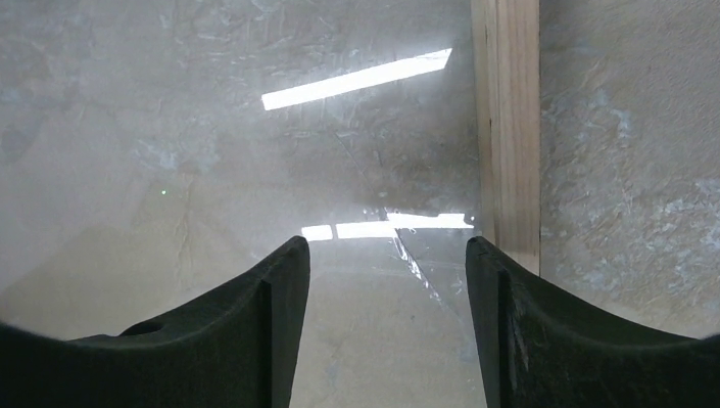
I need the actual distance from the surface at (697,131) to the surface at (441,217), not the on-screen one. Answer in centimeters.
Approx. 9.2 centimeters
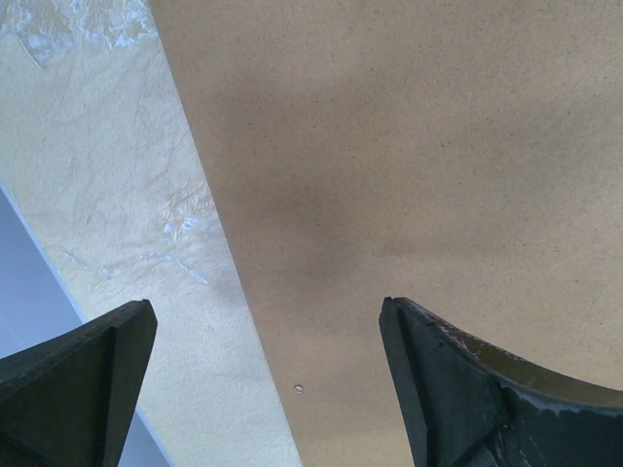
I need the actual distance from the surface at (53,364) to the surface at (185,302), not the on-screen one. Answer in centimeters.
Approx. 12.0 centimeters
